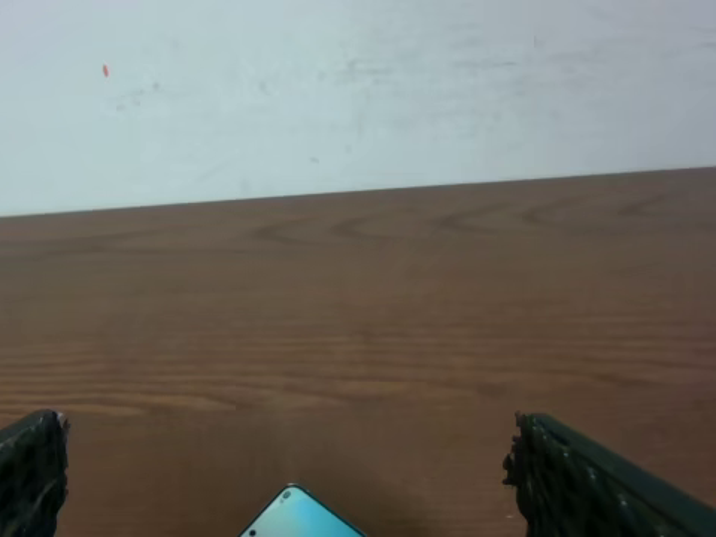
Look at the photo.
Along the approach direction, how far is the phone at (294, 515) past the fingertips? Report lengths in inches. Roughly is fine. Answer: Only counting the approach direction, the phone at (294, 515) is forward of the fingertip plane by 4 inches.
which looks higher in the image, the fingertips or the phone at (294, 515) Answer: In the image, the fingertips appear higher than the phone at (294, 515).
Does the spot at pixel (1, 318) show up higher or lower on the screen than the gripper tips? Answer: The spot at pixel (1, 318) is higher in the camera image.
